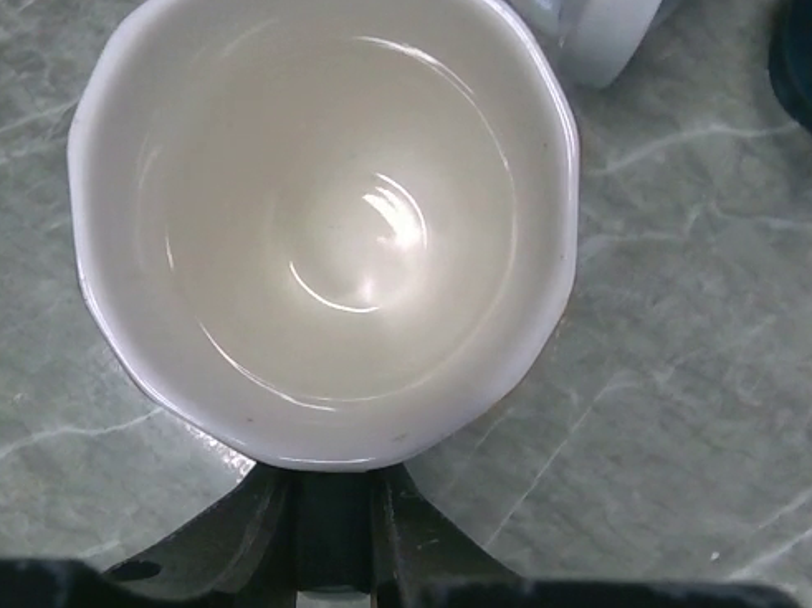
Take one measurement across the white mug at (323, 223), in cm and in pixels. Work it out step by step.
True size: about 7.8 cm
Edges: (73, 223), (576, 223)
Size in pixels = 576 - 73 = 503 px
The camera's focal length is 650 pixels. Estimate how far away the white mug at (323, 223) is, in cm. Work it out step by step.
Depth = focal length * true size / size in pixels = 650 * 7.8 / 503 = 10.1 cm
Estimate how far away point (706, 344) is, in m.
0.215
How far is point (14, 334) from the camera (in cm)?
21.8
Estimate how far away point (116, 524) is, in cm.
22.3
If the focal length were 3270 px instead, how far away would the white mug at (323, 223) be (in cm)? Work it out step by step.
Depth = focal length * true size / size in pixels = 3270 * 7.8 / 503 = 50.7 cm
